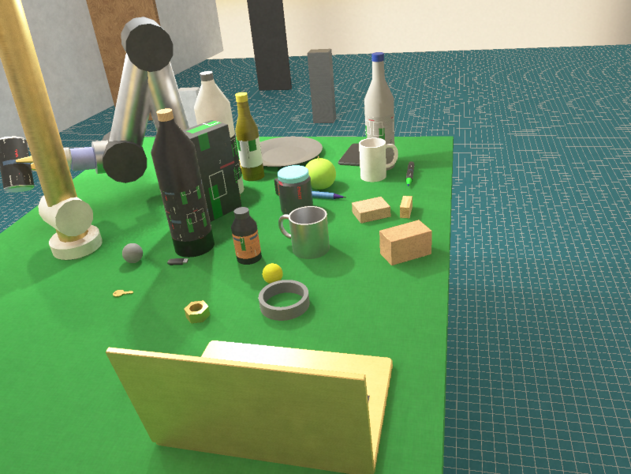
> From where this photo was taken, how far away is the box at (371, 209)? Tell me briefly.
Depth: 1.29 m.
> What's the camera depth reading for the can at (14, 170)? Tell me briefly.
I'd estimate 1.32 m.
> How far into the scene is the bottle at (248, 141), counting from the camera? Tell me briefly.
I'd estimate 1.48 m.
> the depth at the mug at (308, 235)? Tell me briefly.
Roughly 1.15 m from the viewpoint.
> Estimate the distance from the camera to the spot at pixel (540, 392). Tell me briefly.
I'd estimate 1.69 m.
> If you measured from the camera, would the spot at pixel (424, 246) or the spot at pixel (302, 153) be closer? Tell me briefly.
That's the spot at pixel (424, 246).
> i need the depth for the spot at pixel (505, 446)
Tell me briefly.
It's roughly 1.53 m from the lens.
> distance from the bottle at (248, 141) to the box at (371, 209)? Tell me briefly.
Somewhere around 0.41 m.
